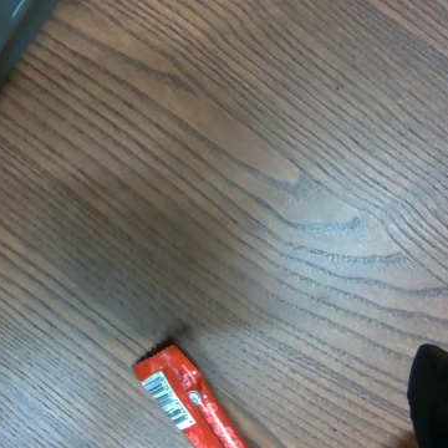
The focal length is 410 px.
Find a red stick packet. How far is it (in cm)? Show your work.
Pixel: (169, 375)
Opposite edges: (171, 420), (210, 390)
Span in pixels = √((210 − 171)² + (420 − 390)²) = 49 px
Physical span ≈ 2.6 cm
Distance = focal length × physical span / span in pixels = 410 × 2.6 / 49 = 21.8 cm
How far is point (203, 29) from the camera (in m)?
0.212
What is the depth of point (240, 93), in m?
0.214
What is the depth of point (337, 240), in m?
0.219
